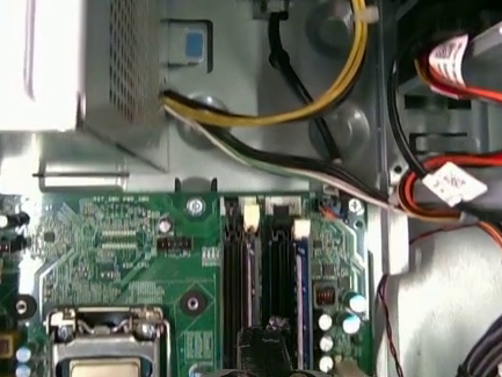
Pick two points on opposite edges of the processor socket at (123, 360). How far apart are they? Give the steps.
Actual size ≈ 4.9 cm
Opposite edges: (52, 364), (169, 358)
Size in pixels = √((169 - 52)² + (364 - 358)²) = 117 px
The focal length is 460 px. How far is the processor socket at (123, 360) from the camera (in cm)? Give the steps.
Depth = focal length × actual size / size in pixels = 460 × 4.9 / 117 = 19.3 cm
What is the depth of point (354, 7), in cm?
15.0
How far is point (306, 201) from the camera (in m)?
0.211
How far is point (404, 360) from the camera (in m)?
0.223
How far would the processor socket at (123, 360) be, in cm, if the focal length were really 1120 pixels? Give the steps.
Depth = focal length × actual size / size in pixels = 1120 × 4.9 / 117 = 46.9 cm
